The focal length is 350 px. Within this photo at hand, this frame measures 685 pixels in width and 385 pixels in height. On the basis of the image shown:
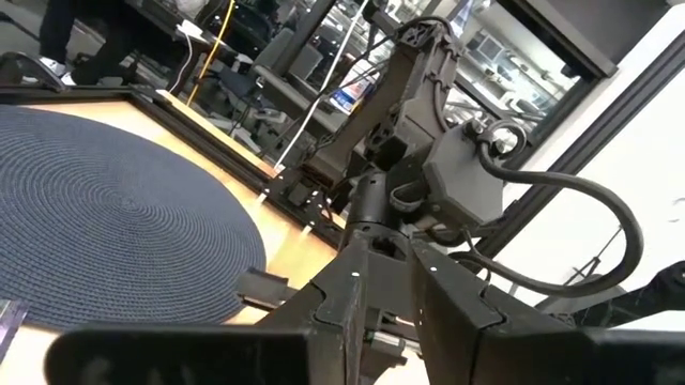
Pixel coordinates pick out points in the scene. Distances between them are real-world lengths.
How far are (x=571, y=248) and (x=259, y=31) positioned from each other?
344.5 cm

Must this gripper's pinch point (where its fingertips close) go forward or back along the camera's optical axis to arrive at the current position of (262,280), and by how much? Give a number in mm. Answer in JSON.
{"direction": "forward", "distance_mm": 128}

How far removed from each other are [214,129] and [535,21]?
9.927 ft

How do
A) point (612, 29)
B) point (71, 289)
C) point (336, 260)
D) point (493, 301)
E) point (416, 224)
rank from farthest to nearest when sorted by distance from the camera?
point (612, 29)
point (71, 289)
point (416, 224)
point (336, 260)
point (493, 301)

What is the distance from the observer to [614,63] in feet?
9.701

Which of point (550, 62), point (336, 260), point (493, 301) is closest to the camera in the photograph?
point (493, 301)

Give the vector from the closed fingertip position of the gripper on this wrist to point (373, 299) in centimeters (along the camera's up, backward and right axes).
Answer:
(-4.2, -9.5, 0.6)

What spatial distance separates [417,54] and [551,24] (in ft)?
9.924

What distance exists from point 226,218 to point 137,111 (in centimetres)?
29.3

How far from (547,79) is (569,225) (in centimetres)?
161.0

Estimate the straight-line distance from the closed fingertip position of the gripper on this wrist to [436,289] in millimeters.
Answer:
36

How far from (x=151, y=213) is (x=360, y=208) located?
0.296m

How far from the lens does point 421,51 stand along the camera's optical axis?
0.447m

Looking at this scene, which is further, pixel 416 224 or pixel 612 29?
pixel 612 29

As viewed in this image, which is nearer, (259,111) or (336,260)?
(336,260)

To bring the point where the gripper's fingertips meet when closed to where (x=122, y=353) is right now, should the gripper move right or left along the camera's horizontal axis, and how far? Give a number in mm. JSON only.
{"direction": "left", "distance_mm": 33}

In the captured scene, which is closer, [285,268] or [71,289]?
[71,289]

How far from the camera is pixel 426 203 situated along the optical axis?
0.777 feet

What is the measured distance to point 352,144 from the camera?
24.02 inches

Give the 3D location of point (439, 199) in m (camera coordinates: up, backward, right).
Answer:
(-0.002, -0.222, 0.060)

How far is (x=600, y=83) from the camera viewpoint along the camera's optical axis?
3003 millimetres

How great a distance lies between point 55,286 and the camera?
28.7 cm

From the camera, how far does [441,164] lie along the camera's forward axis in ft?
0.736

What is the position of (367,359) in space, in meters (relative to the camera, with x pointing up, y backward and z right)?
(-0.112, -0.235, 0.015)

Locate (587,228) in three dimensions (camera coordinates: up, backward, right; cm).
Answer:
(-30.0, -319.0, 224.0)

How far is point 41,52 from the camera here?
2.087m

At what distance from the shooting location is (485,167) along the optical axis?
0.237 m
